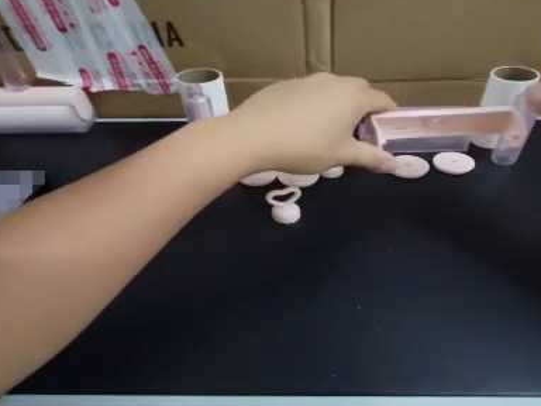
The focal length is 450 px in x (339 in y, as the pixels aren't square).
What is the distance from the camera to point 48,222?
22.1cm

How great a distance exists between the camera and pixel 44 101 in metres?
0.490

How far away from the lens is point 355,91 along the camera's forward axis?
0.277 meters

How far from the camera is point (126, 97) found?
52.5 cm

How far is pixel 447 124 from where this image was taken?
34.2 cm

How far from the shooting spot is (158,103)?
1.728ft

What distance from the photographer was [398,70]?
1.556 ft

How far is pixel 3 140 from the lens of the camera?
0.534 meters

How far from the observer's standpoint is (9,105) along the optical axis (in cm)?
49.8
